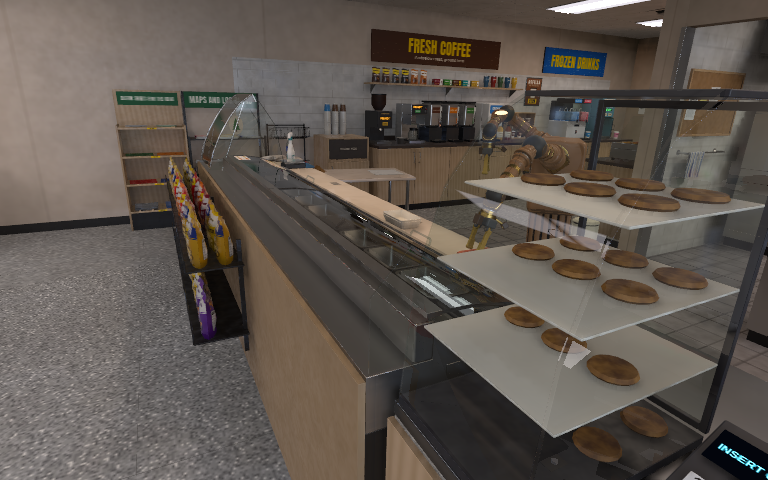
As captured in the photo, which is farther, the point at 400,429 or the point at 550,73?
the point at 550,73

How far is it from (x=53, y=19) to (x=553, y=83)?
6.940m

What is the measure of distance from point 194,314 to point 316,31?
4455 mm

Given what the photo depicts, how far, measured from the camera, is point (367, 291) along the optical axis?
110.8 centimetres

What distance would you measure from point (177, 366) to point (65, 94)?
371.1cm

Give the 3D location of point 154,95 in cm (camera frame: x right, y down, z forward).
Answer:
(-255.9, -161.1, 488.6)

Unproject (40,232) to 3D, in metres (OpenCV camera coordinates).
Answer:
(-3.728, -0.081, 4.756)

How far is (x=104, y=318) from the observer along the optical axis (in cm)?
298.4

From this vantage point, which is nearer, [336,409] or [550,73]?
[336,409]

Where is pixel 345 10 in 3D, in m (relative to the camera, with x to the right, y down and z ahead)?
(-0.491, -2.924, 5.583)

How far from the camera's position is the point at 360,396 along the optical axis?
894 millimetres

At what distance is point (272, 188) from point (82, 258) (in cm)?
297.9

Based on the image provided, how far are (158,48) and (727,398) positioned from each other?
18.294 feet

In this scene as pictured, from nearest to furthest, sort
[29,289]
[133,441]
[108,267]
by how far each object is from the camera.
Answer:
[133,441]
[29,289]
[108,267]

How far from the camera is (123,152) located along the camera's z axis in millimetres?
4906

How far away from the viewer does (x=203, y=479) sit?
1.755 metres

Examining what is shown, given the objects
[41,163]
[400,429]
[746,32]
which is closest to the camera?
[400,429]

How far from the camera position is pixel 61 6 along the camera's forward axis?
433.6cm

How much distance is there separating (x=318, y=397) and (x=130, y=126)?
4.594 metres

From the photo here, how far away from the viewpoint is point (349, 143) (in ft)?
18.145

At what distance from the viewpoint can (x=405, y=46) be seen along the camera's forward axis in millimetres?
6053

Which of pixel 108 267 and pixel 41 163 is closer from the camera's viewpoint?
pixel 108 267

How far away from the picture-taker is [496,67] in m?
6.831
